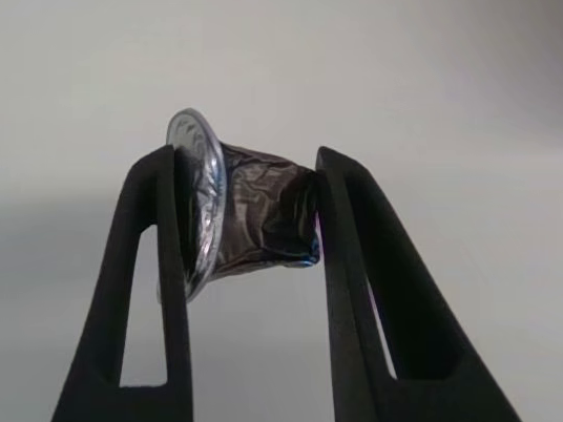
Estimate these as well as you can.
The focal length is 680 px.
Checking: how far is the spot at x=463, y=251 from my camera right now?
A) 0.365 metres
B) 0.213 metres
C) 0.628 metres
B
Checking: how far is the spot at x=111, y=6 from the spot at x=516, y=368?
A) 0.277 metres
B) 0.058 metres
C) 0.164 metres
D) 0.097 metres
C
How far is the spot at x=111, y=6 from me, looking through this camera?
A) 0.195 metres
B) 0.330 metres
A
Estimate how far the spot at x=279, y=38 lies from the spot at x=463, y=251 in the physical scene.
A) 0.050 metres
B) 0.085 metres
B
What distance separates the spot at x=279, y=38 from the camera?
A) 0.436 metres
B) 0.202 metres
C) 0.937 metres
B
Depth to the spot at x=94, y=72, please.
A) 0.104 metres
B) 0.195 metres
B
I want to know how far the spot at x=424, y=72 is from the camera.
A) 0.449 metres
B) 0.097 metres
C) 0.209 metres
C
